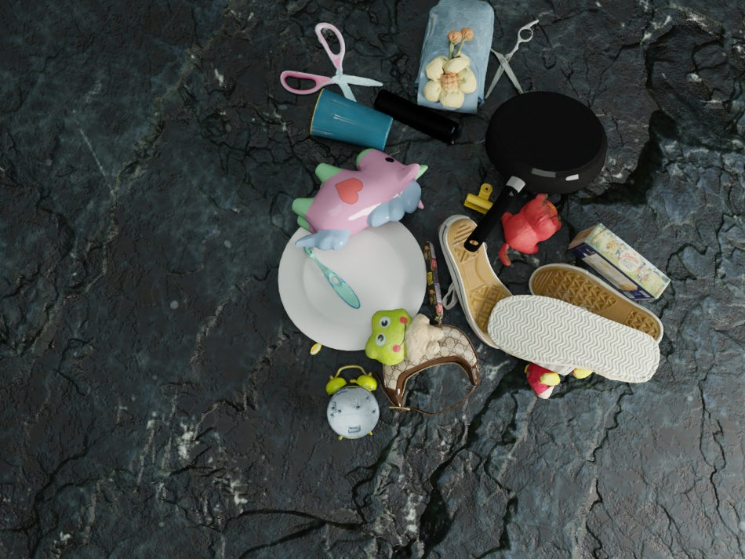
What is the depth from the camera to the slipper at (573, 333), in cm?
113.9
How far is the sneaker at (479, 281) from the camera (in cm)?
117.9
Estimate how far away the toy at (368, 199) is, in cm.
115.1
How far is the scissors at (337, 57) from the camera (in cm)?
121.9
